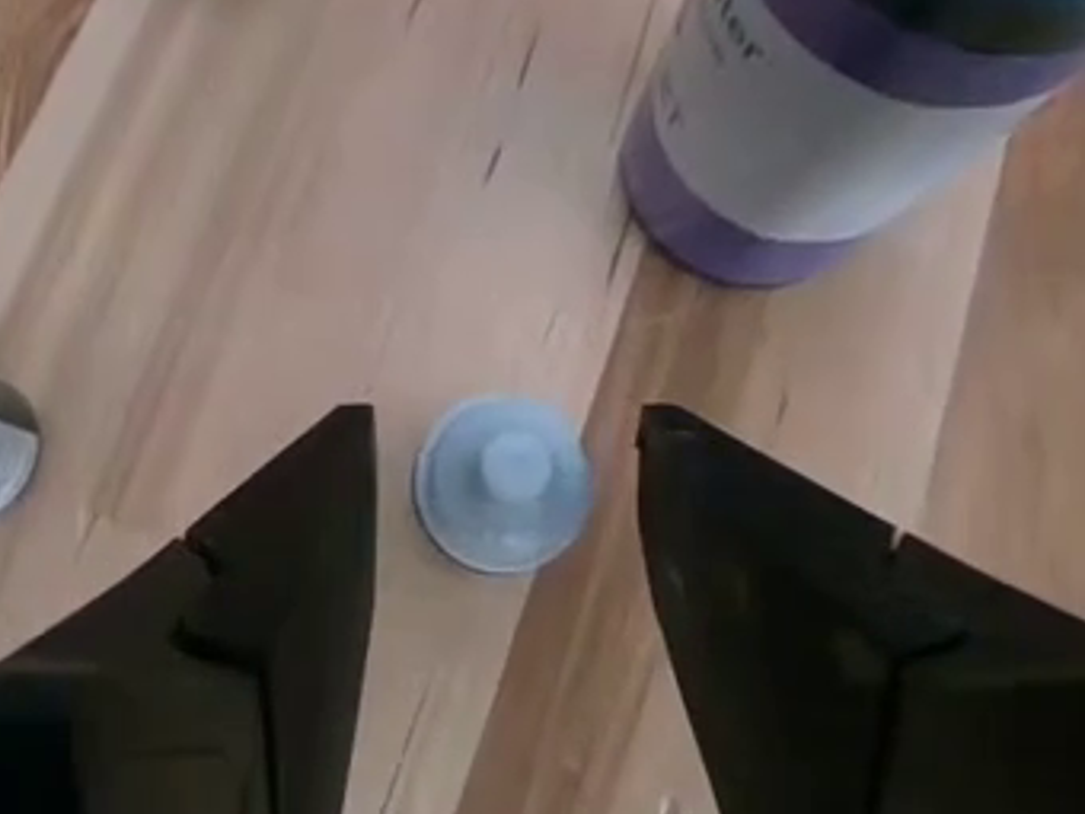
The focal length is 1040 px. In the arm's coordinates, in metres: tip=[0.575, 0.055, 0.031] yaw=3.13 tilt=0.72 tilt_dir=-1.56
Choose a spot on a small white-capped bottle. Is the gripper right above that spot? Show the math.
Small white-capped bottle: at (502, 483)
Going straight down, the gripper lands at: (503, 481)
Error right in the picture ≈ -0.002 m
Error up in the picture ≈ -0.005 m
Picture right, in the arm's axes = (cos(yaw), sin(yaw)) = (cos(3.13), sin(3.13)) = (-1.000, 0.012)
Picture up, in the arm's axes = (-sin(yaw), cos(yaw)) = (-0.012, -1.000)
Move = error right × picture right + error up × picture up = -0.002 × (-1.000, 0.012) + (-0.005) × (-0.012, -1.000) = (0.002, 0.005) m
New position = tip + move = (0.575, 0.055) + (0.002, 0.005) = (0.577, 0.060) m
Length of the move = √(0.002² + 0.005²) = 0.005 m
Lined up (within 0.02 m)? 0.005 < 0.02, so yes
